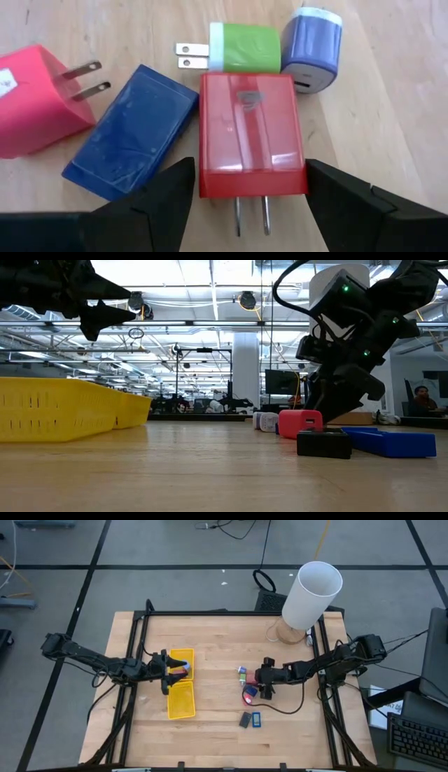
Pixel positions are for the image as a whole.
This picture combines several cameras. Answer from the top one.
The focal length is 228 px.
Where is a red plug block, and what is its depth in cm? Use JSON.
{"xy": [253, 133], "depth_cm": 9.3}
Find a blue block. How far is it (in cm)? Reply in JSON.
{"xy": [133, 140], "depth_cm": 9.7}
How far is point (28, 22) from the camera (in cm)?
12.9
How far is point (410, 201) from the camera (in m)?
0.06
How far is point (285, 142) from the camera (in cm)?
9.4
